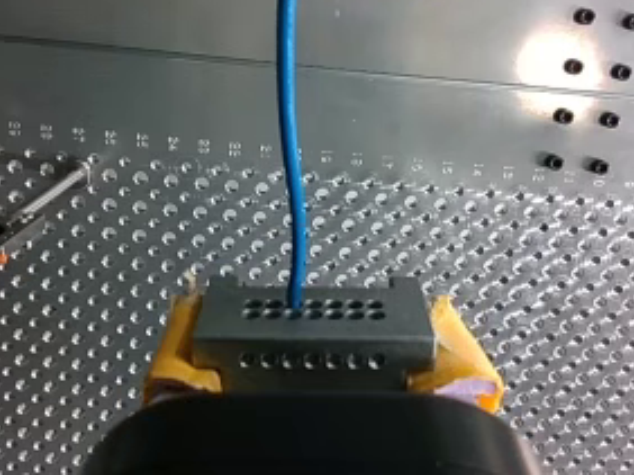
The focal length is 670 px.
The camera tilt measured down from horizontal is 71 degrees.
